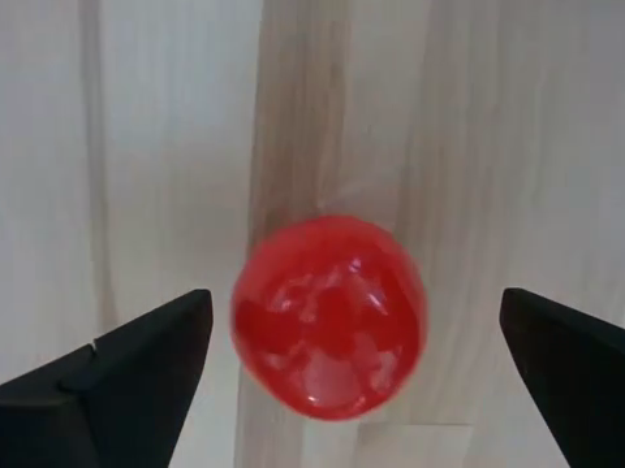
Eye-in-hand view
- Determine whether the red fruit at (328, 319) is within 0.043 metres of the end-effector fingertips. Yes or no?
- yes
